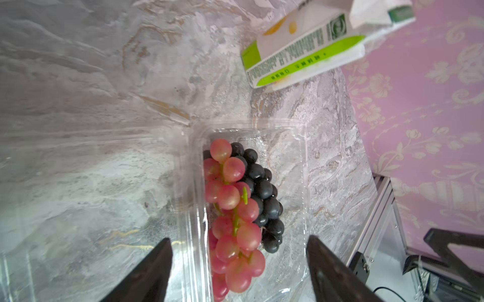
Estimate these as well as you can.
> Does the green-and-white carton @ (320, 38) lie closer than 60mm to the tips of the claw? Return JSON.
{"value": false}
